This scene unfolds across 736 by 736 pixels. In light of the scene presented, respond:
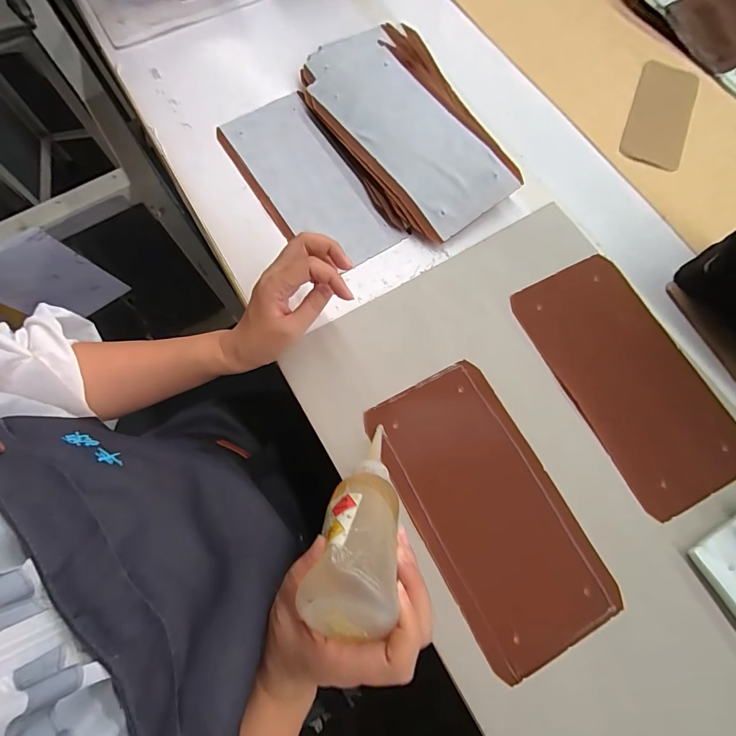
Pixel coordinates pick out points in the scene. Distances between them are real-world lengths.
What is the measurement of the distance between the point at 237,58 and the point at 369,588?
622mm

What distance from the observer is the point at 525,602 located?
342 mm

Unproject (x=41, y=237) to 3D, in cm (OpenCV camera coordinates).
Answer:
(-47.5, -19.1, 58.1)

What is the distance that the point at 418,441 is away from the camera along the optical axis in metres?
0.382

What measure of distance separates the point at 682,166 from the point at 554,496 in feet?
1.381

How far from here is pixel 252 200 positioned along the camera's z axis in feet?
1.489

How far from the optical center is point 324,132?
0.479 metres

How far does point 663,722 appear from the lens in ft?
1.039

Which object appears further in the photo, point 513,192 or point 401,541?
point 513,192

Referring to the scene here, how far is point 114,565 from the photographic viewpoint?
21.1 cm

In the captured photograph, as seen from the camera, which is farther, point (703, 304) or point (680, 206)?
point (680, 206)

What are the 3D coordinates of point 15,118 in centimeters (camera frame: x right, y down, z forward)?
(-100.7, -71.4, 114.0)

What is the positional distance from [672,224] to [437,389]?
1.114ft

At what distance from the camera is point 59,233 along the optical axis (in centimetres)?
59.5

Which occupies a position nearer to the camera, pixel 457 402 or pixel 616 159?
pixel 457 402

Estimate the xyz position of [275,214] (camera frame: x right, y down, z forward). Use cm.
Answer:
(-10.5, -17.6, 45.6)

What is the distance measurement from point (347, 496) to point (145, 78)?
0.565 metres

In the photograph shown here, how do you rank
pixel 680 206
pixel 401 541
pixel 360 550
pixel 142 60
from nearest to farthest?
pixel 360 550, pixel 401 541, pixel 680 206, pixel 142 60

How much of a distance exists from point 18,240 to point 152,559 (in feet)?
1.921

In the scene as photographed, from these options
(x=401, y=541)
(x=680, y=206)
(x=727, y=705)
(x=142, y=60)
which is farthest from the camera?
(x=142, y=60)

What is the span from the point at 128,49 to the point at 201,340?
42.5cm

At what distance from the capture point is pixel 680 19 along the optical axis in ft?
1.716

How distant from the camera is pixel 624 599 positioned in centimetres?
34.4
